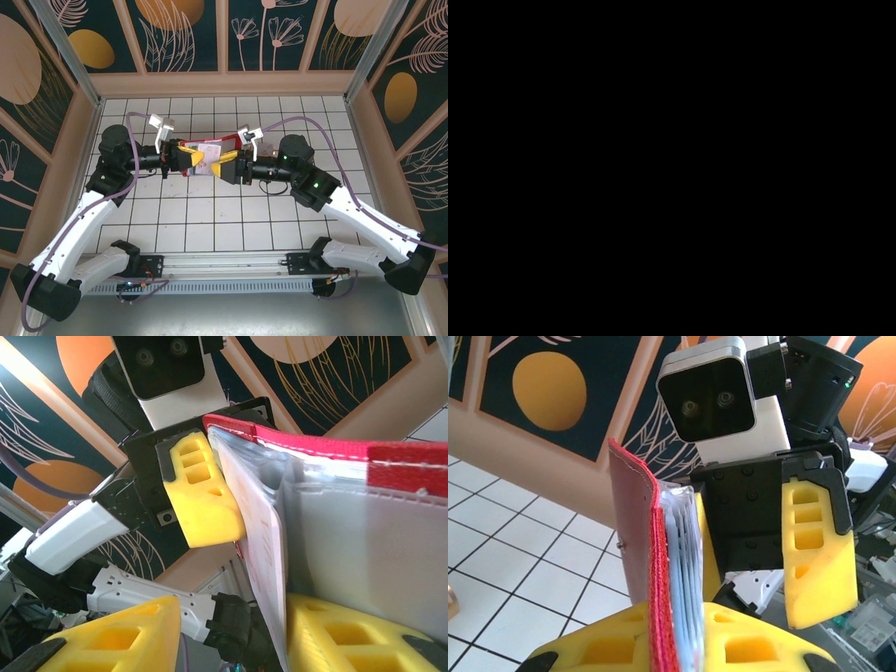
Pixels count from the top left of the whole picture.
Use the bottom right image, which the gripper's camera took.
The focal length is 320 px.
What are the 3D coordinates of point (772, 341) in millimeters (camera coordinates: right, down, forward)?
(48, -78, 153)

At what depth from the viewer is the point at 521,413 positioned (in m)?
0.77

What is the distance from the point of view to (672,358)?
6.09 inches

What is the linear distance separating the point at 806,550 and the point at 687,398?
3.45 inches

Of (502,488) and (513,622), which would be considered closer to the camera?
(513,622)

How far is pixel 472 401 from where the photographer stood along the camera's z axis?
30.24 inches

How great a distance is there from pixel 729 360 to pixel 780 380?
30 millimetres

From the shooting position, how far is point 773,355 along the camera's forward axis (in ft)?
0.48

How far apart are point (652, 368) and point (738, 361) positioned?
1.990 feet

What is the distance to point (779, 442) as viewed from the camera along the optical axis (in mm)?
181

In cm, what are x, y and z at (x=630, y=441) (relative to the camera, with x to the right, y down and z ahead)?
(-9.9, -14.9, 77.2)

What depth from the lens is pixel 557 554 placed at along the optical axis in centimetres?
63.9

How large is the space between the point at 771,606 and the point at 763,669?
804 millimetres

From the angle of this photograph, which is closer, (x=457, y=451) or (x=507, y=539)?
(x=507, y=539)

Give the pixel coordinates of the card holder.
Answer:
(654,572)

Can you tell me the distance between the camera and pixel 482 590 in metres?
0.50

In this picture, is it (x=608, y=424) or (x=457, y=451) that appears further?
(x=457, y=451)

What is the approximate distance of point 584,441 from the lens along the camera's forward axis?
0.78m
